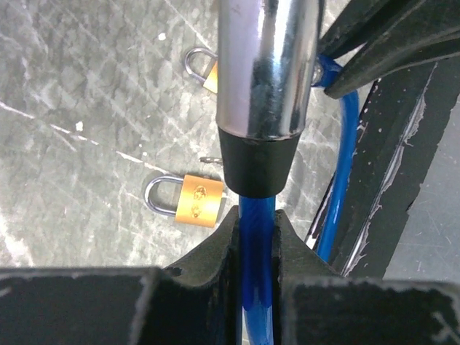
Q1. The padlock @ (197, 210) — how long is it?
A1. 7.4 cm

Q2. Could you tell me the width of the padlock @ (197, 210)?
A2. 4.7 cm

